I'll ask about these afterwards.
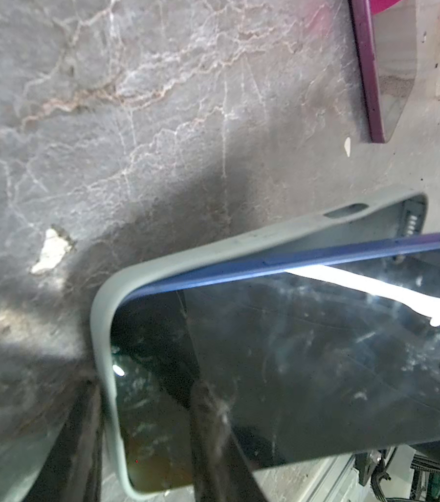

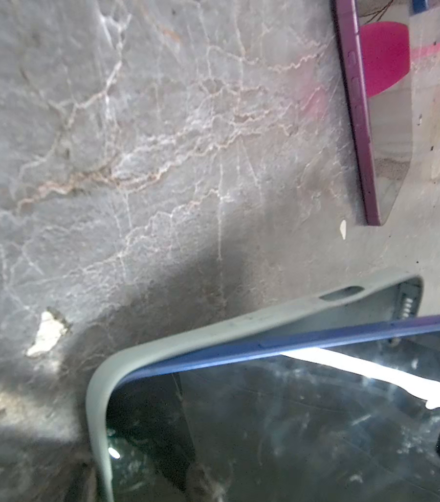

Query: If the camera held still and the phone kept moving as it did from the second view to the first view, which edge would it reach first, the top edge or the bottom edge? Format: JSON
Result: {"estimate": "the top edge"}
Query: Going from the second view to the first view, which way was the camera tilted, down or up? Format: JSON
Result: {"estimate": "down"}
